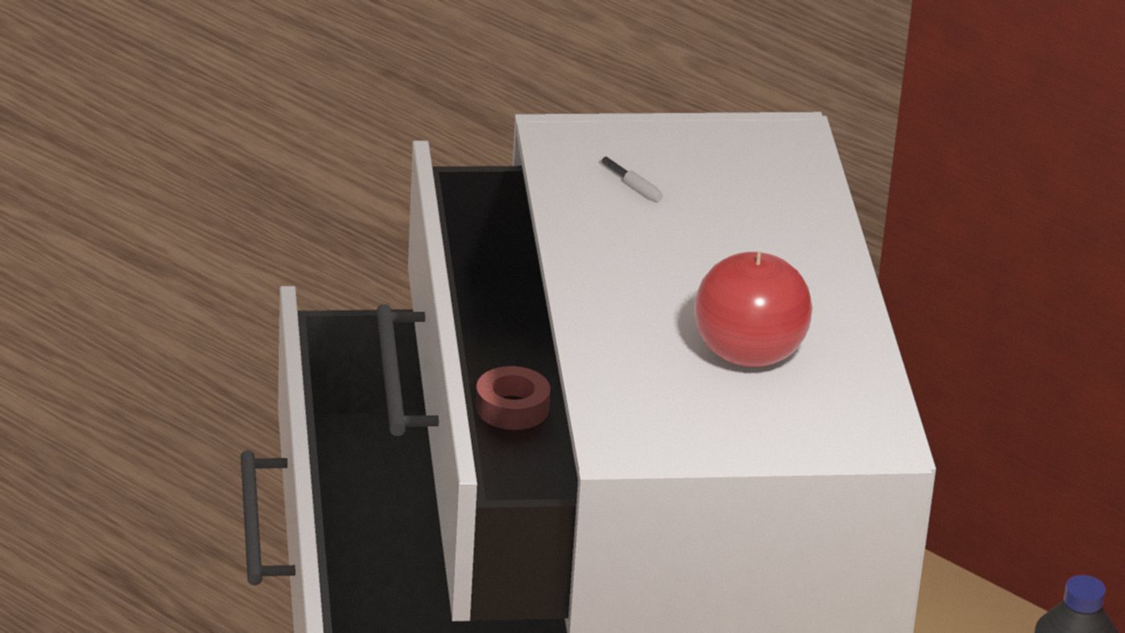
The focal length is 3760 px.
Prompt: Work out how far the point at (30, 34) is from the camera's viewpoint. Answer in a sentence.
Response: The camera is separated from the point at (30, 34) by 5.29 meters.

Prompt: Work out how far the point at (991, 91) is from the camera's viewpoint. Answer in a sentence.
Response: The camera is separated from the point at (991, 91) by 3.38 meters.

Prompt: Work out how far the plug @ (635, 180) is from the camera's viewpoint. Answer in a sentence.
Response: The camera is separated from the plug @ (635, 180) by 2.83 meters.

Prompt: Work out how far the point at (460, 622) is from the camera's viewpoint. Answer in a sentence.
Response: The camera is separated from the point at (460, 622) by 2.82 meters.

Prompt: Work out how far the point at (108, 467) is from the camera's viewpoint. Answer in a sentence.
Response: The camera is separated from the point at (108, 467) by 4.46 meters.

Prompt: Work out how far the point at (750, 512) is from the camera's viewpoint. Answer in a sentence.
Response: The camera is separated from the point at (750, 512) by 2.56 meters.

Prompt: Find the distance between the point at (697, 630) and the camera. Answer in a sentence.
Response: From the lens, the point at (697, 630) is about 2.61 meters away.

